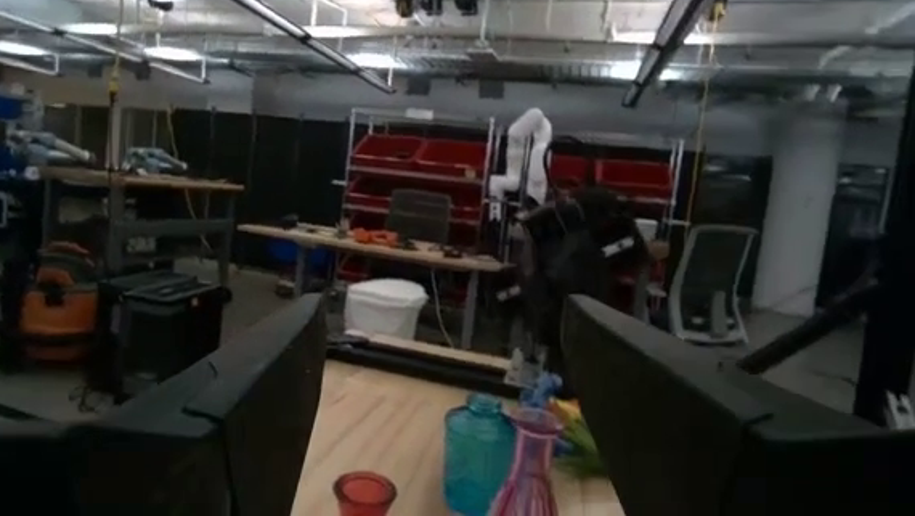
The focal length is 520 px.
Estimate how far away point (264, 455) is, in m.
0.07
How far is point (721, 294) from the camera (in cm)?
284.1
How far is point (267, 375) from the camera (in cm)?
7.2
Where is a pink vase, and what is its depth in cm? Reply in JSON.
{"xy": [535, 426], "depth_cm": 33.8}
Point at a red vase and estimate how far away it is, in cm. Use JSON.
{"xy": [363, 491], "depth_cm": 30.8}
